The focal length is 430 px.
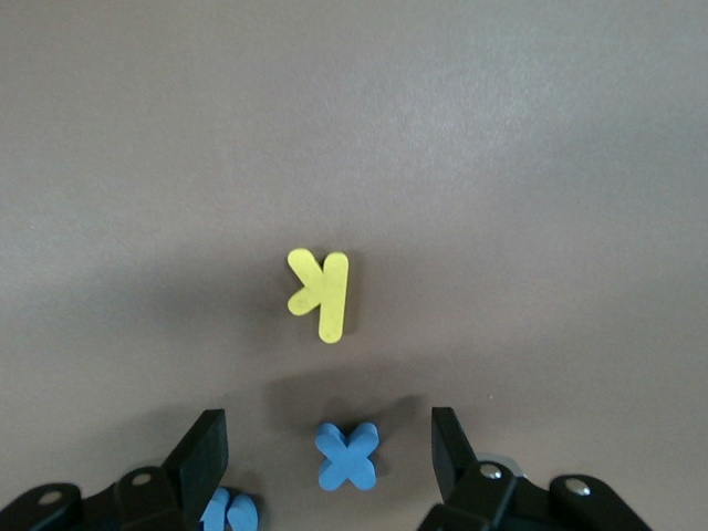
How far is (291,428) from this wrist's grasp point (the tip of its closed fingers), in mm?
17

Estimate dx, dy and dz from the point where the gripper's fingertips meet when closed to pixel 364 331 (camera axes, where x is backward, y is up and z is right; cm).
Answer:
(-0.1, 3.5, 1.4)

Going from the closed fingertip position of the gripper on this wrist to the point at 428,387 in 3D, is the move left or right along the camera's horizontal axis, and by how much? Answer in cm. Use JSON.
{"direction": "right", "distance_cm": 3.9}

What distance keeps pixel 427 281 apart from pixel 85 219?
13.1cm

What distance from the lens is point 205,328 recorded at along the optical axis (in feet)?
0.542

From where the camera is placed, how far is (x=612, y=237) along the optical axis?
0.158 meters

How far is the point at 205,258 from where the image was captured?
0.162 metres

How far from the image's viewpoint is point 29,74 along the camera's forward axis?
0.154 m

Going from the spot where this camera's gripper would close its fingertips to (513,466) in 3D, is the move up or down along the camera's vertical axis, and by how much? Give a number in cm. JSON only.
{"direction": "down", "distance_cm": 2.0}

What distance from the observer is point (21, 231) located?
0.162 metres

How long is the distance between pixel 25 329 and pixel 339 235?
12.9cm

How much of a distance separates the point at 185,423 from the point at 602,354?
0.546 feet

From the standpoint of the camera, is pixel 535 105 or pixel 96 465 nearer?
pixel 535 105

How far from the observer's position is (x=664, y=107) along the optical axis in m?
0.152

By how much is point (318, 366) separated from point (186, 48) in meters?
0.127

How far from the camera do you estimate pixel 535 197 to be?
0.515ft

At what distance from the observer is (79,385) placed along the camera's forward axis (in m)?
0.169

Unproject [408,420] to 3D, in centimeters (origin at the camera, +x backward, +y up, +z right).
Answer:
(-16.9, -6.1, 2.1)

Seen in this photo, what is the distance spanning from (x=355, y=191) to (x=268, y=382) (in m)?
0.081

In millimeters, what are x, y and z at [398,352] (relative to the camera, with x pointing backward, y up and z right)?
(-166, -33, 16)

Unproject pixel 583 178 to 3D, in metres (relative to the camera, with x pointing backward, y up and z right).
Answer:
(-0.156, 0.033, 0.083)

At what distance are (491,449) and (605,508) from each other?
0.261 feet

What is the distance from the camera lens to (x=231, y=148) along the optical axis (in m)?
0.156
